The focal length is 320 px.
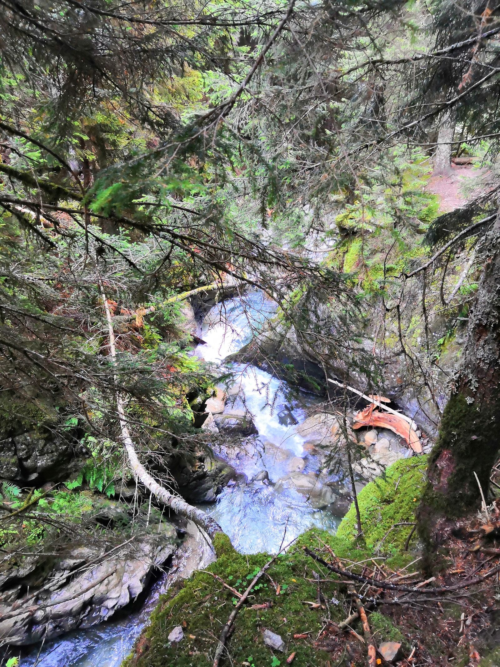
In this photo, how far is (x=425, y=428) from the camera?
7.40 meters

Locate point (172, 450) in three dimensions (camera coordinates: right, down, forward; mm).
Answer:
(-931, 1396, 3795)

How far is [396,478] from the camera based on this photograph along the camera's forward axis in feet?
15.9

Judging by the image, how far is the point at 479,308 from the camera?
2539mm

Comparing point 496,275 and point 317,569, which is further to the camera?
point 317,569

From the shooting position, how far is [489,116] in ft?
11.3

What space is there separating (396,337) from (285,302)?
5.67 metres

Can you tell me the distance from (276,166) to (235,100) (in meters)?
0.79

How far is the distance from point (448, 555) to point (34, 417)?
624 cm

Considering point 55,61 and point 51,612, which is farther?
point 51,612

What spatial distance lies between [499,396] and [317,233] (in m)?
2.42

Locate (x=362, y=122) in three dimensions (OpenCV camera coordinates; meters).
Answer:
(1.29, -2.42, 3.65)

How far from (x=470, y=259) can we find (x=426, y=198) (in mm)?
2991

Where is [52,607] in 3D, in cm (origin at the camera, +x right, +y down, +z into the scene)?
(-320, 443, 515)

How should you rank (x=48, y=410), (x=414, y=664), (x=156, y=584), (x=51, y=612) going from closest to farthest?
(x=414, y=664), (x=48, y=410), (x=51, y=612), (x=156, y=584)

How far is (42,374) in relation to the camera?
2.99 meters

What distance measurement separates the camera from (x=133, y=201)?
176cm

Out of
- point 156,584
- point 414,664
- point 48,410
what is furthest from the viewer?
point 156,584

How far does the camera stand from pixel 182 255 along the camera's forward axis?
2998 mm

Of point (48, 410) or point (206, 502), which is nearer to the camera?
point (48, 410)

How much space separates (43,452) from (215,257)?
18.4 feet

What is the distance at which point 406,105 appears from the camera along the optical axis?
128 inches

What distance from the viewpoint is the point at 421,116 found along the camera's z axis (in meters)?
3.19
